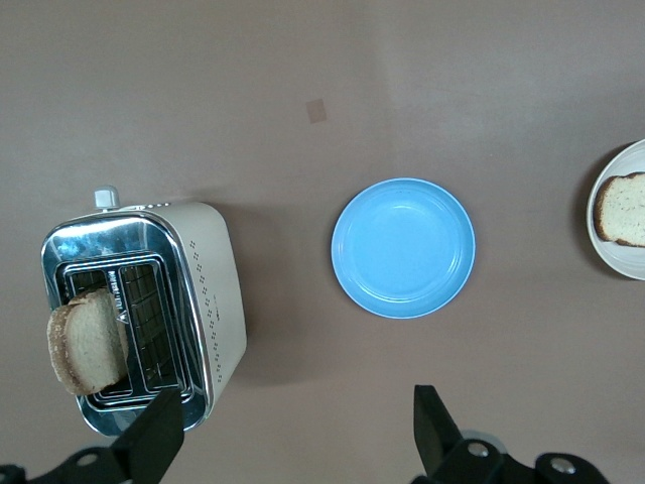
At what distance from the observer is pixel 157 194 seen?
1.846ft

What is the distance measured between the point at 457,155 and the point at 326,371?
37.3 centimetres

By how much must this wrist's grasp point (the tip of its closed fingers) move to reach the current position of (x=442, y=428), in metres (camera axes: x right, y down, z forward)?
(0.045, -0.008, -0.048)

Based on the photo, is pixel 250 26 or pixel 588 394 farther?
pixel 588 394

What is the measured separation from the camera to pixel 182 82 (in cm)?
53.6

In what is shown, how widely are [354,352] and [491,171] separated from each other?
0.33 metres

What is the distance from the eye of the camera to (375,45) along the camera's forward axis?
52.1 centimetres

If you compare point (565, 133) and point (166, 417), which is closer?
point (166, 417)

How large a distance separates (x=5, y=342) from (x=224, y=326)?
1.317ft

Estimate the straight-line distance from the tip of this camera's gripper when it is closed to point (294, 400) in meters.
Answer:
0.48

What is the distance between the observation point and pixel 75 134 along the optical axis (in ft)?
1.81

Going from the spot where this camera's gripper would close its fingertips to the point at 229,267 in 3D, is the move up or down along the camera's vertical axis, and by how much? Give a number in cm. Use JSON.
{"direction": "up", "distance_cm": 3.3}

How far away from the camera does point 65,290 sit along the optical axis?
40.1 cm

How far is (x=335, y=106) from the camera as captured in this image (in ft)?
1.76

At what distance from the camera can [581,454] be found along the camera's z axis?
0.61 metres

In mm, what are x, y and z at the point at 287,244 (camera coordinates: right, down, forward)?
(-55, -3, 570)

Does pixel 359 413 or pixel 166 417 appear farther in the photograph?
pixel 359 413

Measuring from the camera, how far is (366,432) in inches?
24.35

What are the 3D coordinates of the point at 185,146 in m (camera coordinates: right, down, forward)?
(-0.198, -0.141, 0.550)

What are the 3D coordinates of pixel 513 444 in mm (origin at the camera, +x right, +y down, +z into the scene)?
(298, 315, 615)

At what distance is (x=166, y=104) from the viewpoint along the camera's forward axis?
54.1 cm

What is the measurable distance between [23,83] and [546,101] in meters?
0.72

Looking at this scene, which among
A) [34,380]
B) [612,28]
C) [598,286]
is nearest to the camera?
[612,28]

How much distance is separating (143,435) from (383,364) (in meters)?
0.52

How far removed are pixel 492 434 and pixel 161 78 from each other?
72.6 cm

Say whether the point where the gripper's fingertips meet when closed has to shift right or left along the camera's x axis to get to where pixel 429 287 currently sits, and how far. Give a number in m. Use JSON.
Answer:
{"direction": "right", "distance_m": 0.161}

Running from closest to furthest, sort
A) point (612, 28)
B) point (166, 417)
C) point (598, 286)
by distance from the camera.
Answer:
point (166, 417), point (612, 28), point (598, 286)
